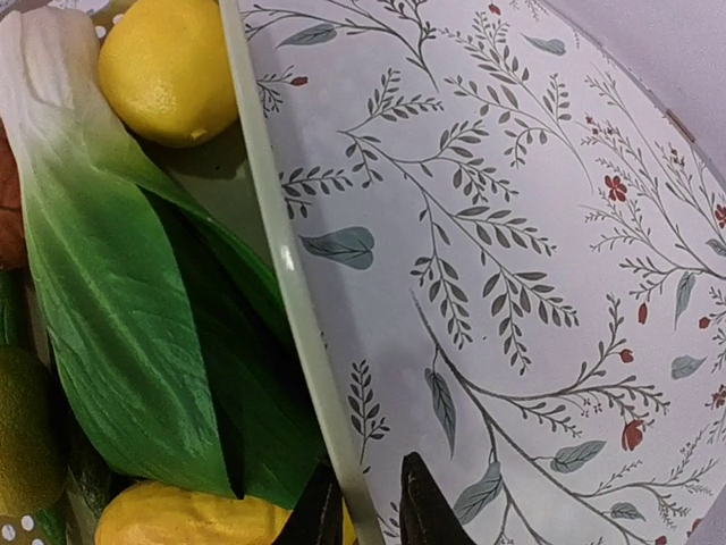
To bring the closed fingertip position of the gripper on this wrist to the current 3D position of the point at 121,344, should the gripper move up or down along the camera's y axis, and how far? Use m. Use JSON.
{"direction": "up", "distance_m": 0.033}

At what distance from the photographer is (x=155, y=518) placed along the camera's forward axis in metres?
0.09

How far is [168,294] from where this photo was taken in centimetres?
8.8

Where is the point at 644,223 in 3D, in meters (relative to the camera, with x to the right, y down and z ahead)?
(0.148, -0.024, 0.166)

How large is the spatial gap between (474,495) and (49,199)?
203mm

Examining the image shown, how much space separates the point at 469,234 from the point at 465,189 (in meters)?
0.02

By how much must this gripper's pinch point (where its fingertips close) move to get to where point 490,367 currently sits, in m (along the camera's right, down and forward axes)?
(0.053, -0.010, 0.064)

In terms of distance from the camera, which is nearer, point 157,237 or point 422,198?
point 157,237

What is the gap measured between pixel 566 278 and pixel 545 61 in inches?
4.79

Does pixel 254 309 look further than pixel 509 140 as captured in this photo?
No

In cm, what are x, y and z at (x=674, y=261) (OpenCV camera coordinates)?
(16.8, -0.4, 16.3)

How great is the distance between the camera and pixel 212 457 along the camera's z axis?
0.09 metres

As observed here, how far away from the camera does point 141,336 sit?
8.5cm

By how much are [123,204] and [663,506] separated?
0.29 metres

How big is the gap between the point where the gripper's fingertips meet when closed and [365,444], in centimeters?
6.4

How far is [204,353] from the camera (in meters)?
0.09

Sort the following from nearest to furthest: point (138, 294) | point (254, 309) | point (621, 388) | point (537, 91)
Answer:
1. point (138, 294)
2. point (254, 309)
3. point (621, 388)
4. point (537, 91)

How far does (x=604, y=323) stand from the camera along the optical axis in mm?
160

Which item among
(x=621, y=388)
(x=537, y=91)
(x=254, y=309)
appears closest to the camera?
(x=254, y=309)

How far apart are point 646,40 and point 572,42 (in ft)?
0.17

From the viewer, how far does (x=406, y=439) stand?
0.504 ft

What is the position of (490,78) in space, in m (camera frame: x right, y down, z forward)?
(0.065, -0.099, 0.177)

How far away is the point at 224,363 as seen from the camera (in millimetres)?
93

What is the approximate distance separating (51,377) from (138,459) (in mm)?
55

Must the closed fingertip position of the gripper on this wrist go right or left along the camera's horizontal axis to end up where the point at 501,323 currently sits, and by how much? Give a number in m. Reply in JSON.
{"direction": "right", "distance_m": 0.058}

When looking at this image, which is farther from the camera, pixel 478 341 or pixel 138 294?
pixel 478 341

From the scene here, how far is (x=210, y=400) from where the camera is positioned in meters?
0.09
